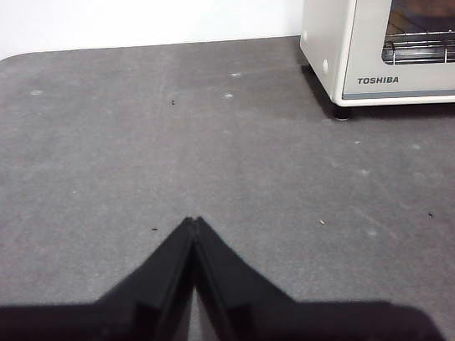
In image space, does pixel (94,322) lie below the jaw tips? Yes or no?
Yes.
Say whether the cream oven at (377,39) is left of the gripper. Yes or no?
No.
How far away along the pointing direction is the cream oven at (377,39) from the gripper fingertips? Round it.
About 28 centimeters.
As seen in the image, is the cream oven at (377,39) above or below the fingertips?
Above.
